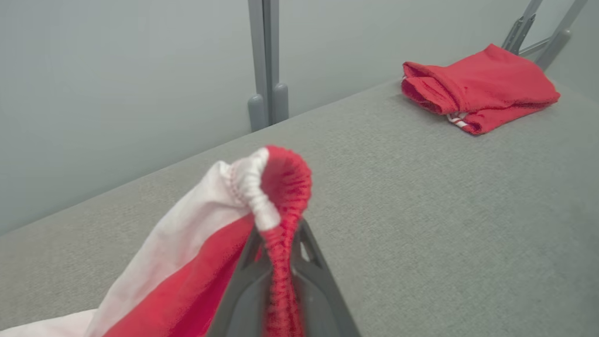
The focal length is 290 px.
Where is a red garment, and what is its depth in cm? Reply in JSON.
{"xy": [492, 88], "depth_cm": 38.0}
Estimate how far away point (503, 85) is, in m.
0.383
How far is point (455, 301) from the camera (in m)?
0.250
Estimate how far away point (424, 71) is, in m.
0.420
